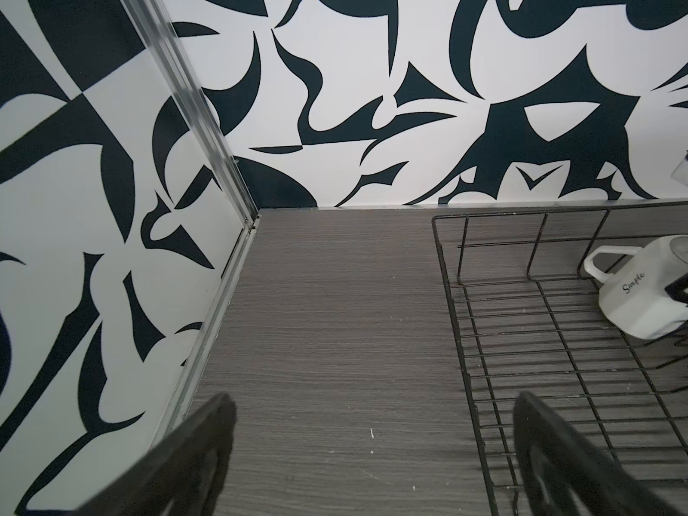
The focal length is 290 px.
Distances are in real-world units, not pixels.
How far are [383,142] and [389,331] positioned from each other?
1.031 ft

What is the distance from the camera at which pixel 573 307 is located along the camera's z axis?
0.401 meters

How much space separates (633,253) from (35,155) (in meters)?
0.669

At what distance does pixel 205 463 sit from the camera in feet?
0.278

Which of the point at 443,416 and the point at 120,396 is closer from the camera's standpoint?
the point at 443,416

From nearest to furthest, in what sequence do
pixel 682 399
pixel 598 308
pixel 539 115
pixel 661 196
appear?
pixel 682 399 → pixel 598 308 → pixel 539 115 → pixel 661 196

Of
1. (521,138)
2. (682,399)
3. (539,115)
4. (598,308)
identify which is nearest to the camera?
(682,399)

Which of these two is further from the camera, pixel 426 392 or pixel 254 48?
pixel 254 48

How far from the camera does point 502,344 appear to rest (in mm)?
389

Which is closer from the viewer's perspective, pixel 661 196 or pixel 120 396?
pixel 120 396

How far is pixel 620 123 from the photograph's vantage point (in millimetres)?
436

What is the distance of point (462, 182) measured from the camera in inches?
21.93

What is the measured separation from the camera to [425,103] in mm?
458

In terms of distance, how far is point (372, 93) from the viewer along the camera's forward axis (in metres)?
0.459

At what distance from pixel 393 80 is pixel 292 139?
20.5 centimetres

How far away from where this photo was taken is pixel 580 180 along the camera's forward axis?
51.8cm

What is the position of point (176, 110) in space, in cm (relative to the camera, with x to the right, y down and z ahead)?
(-26.5, -22.1, 47.8)

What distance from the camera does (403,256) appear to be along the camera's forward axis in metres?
0.505

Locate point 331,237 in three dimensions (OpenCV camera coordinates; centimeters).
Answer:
(-2.1, -3.8, 55.7)

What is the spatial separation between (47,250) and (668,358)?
2.403ft

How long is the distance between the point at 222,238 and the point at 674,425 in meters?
0.724

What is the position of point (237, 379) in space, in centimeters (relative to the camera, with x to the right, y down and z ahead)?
(-14.6, 15.8, 42.5)

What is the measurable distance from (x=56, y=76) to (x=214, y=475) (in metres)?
0.420
